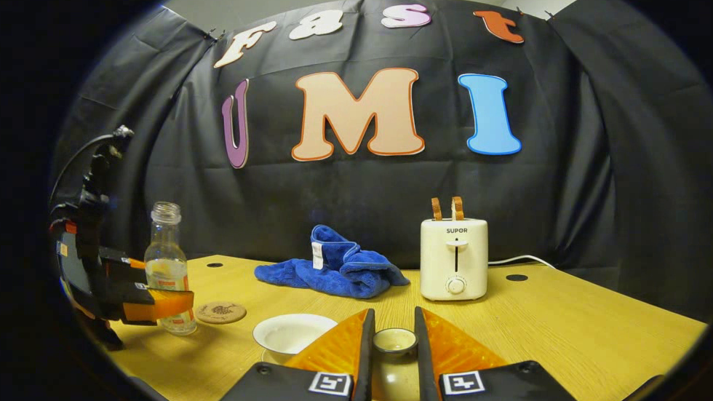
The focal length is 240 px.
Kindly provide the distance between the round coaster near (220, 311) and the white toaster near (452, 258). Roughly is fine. The straight-line distance between the round coaster near (220, 311) and the white toaster near (452, 258) is 41 centimetres.
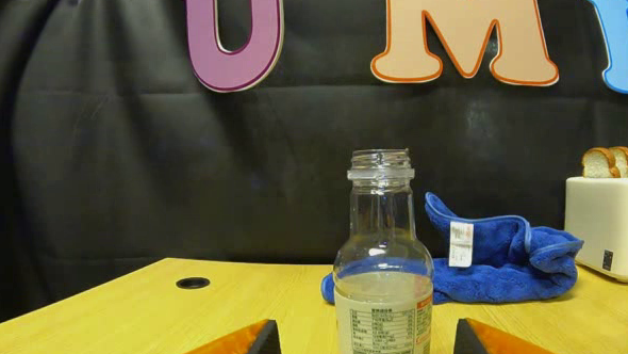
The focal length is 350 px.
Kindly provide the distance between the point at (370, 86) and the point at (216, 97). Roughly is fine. The straight-line distance between the point at (370, 86) and the point at (216, 97) is 26 centimetres.
